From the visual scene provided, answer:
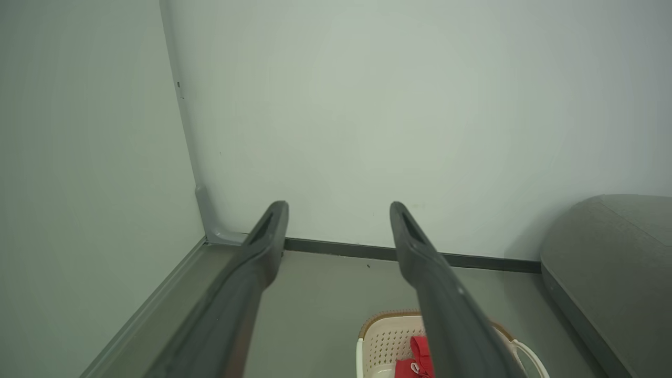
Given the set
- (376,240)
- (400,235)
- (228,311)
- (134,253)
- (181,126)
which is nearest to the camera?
(228,311)

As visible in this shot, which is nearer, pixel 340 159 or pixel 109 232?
pixel 109 232

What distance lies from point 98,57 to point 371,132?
533 millimetres

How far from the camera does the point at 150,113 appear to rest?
517 mm

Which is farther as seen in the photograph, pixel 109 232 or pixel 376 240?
pixel 376 240

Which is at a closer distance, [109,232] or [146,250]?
[109,232]

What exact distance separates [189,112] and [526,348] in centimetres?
87.4

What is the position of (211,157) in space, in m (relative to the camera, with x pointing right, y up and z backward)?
(-0.348, 0.115, -0.692)

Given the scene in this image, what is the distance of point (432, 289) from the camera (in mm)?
72

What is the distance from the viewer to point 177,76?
580 millimetres

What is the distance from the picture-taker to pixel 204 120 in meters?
0.643

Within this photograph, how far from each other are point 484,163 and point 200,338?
2.328ft

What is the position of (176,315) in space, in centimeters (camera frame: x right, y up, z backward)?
(-39.3, -28.2, -60.0)

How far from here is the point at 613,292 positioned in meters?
0.471

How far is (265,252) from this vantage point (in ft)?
0.272

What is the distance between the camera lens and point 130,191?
19.07 inches

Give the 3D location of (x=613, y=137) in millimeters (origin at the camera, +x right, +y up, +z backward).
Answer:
(649, 145, -562)

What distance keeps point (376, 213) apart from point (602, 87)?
58.3 cm

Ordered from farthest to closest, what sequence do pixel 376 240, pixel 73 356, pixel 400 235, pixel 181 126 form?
1. pixel 376 240
2. pixel 181 126
3. pixel 73 356
4. pixel 400 235

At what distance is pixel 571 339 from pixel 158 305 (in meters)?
1.022

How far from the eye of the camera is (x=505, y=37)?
495mm

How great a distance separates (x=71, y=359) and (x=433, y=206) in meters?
0.814

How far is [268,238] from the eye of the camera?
88 mm
